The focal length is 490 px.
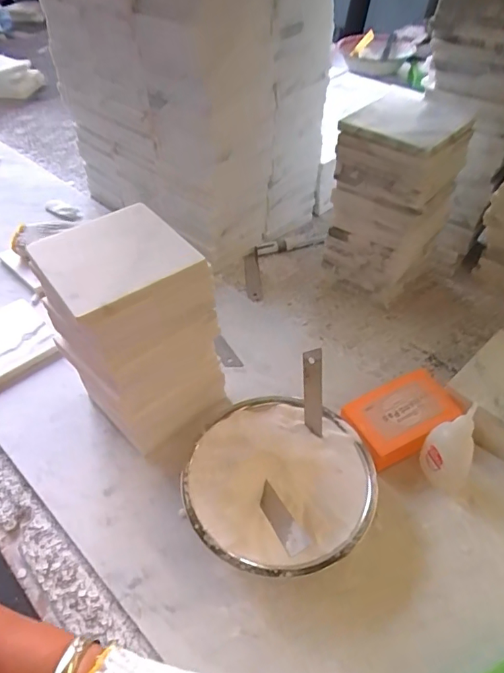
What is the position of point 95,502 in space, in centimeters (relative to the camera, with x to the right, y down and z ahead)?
(-13.5, 14.3, 42.0)

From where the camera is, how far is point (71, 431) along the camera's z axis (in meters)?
0.464

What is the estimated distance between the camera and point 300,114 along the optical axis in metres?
0.601

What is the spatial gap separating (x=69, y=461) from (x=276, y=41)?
0.474 metres

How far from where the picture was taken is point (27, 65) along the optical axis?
1.049 meters

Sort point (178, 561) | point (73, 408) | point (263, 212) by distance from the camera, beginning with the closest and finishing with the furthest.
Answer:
point (178, 561) → point (73, 408) → point (263, 212)

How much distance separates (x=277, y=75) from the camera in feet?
1.782

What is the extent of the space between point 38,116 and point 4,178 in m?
0.255

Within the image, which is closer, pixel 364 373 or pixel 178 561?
pixel 178 561

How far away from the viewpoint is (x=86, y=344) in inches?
14.30

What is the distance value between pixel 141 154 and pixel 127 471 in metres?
0.400

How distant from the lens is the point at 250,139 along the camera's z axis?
57.3 centimetres

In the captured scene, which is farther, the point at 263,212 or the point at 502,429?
the point at 263,212

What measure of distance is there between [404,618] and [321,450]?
0.439 feet

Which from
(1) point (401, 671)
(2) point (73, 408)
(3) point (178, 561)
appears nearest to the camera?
(1) point (401, 671)

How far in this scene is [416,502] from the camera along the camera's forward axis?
40.6 centimetres

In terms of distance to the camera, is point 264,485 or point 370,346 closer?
point 264,485

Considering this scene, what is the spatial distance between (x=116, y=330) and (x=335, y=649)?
10.65 inches

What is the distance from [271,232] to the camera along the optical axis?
0.690m

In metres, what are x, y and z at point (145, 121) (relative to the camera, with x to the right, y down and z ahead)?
(-0.127, -0.256, 0.580)

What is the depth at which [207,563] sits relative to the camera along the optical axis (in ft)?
1.245

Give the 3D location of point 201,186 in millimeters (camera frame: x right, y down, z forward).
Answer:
(-60, -180, 585)

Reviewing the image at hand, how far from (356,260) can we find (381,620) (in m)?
0.371
